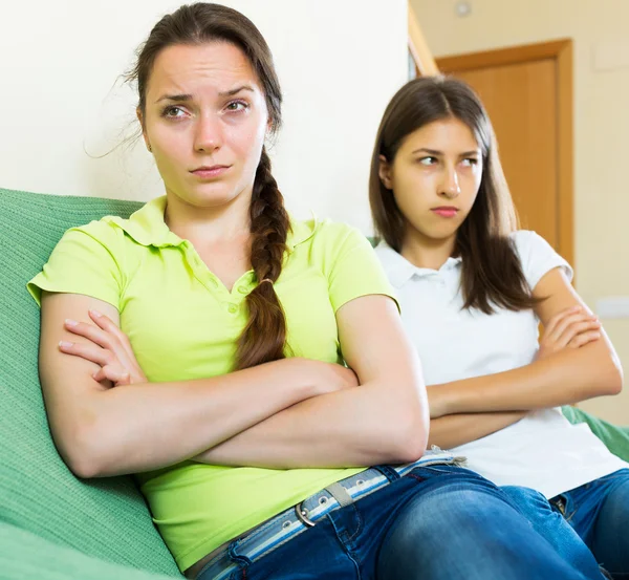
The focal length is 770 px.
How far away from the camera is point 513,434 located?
1.41 meters

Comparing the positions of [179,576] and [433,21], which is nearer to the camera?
[179,576]

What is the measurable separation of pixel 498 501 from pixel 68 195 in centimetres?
78

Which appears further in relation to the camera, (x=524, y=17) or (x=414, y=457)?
(x=524, y=17)

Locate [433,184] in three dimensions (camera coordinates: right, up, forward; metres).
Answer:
(0.25, 0.22, 1.60)

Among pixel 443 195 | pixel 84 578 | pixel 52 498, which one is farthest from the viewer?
pixel 443 195

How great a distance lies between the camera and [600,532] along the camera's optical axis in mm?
1286

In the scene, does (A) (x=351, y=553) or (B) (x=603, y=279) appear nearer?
(A) (x=351, y=553)

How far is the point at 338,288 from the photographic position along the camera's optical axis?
113 centimetres

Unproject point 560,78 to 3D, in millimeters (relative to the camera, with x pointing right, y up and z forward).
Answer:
(1432, 1234, 4480)

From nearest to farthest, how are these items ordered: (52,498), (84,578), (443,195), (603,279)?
1. (84,578)
2. (52,498)
3. (443,195)
4. (603,279)

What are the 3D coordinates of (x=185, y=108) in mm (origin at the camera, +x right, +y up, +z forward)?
(-189, 264, 1120)

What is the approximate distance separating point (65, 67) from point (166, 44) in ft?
0.79

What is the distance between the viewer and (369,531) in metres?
0.94

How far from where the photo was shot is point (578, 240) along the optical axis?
4395 millimetres

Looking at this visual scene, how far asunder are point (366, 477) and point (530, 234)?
874mm

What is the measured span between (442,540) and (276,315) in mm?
388

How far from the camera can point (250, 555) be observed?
919mm

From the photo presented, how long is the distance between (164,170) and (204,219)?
0.10 metres

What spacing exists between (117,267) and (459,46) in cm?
412

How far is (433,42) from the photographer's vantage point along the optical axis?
4.80 m

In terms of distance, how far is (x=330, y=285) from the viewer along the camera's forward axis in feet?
3.77

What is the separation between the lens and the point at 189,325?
105 centimetres
